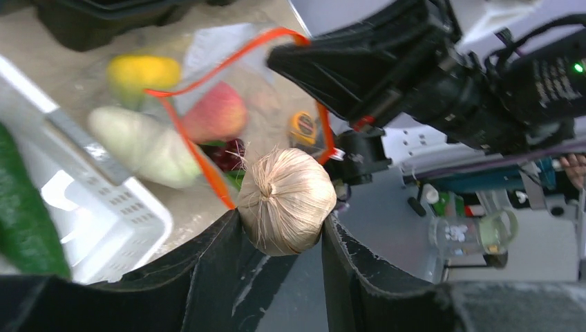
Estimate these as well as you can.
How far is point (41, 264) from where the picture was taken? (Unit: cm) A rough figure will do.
26 centimetres.
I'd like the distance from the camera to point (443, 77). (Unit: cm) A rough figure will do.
19 centimetres.
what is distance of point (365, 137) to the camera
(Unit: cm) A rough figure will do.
46 centimetres.
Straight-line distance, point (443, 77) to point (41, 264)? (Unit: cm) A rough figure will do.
35 centimetres.
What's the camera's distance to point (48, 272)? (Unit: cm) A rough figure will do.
26 centimetres.
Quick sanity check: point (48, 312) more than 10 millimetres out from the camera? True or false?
True.
